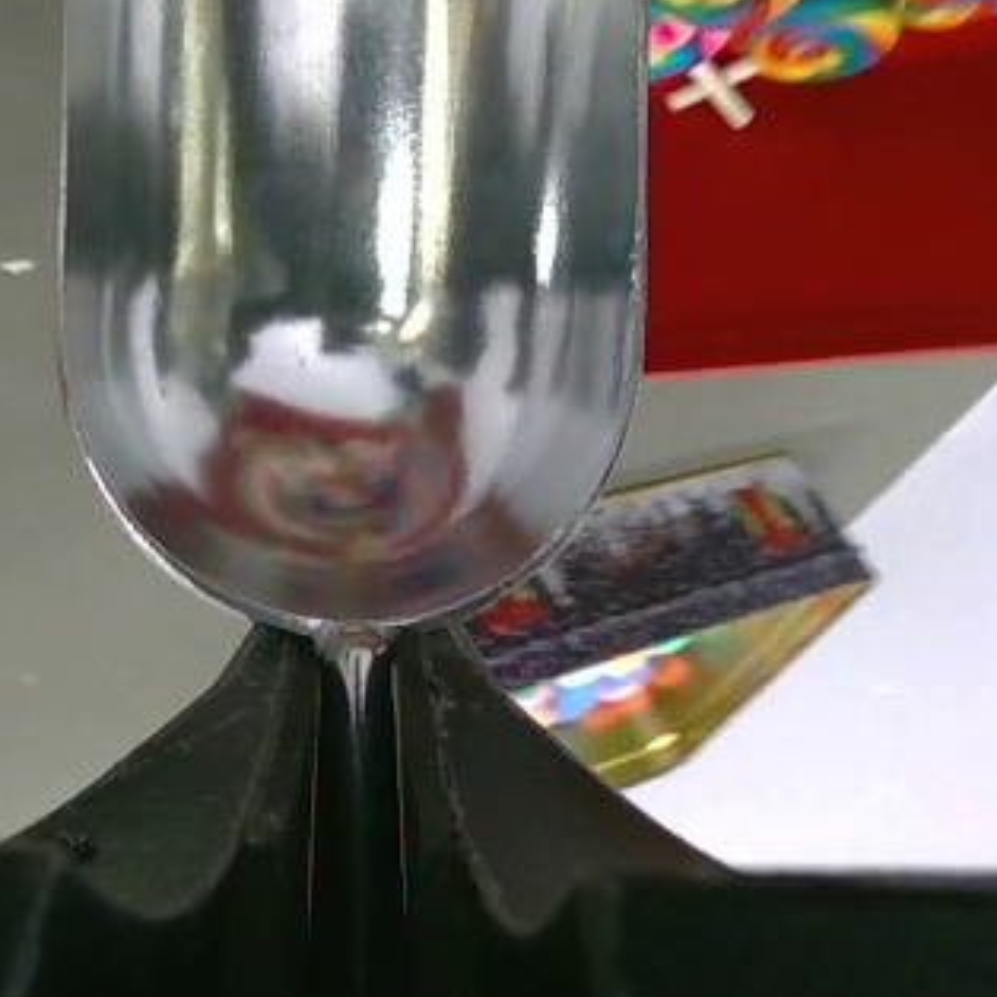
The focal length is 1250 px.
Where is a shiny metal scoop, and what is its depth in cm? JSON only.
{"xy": [350, 242], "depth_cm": 11.2}
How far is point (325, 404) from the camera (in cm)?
11.4
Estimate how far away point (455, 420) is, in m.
0.12
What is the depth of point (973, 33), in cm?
20.3
